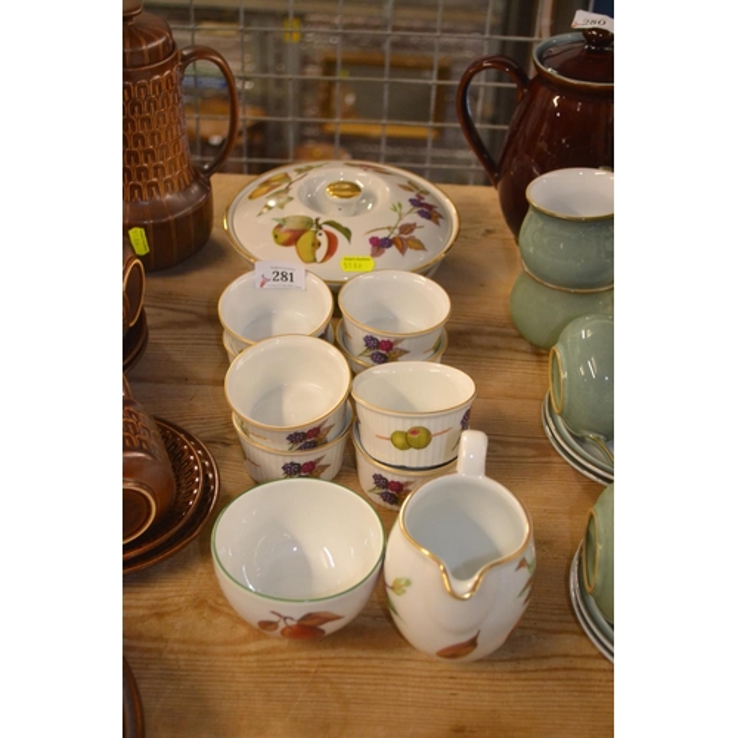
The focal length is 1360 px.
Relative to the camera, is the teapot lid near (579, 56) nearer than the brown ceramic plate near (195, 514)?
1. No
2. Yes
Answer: 1
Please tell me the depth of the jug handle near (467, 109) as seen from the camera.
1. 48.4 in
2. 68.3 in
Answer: 1
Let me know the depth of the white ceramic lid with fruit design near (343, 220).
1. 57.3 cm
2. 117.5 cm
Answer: 2
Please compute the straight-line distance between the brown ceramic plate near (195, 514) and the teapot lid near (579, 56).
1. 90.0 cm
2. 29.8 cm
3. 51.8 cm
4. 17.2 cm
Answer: 3
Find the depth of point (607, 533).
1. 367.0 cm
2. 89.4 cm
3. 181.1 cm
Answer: 2
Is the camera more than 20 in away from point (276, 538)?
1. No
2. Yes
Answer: 2
